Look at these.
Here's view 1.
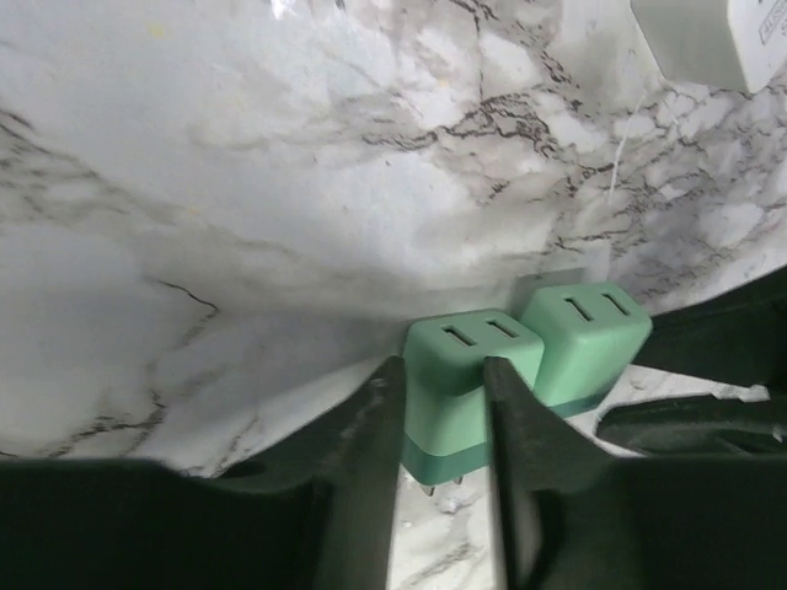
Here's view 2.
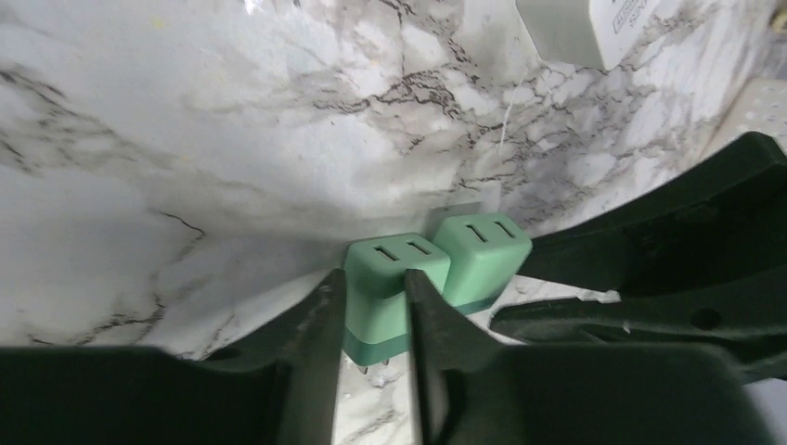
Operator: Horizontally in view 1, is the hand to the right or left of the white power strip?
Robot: Left
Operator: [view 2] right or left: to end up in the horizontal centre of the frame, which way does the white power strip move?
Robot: Left
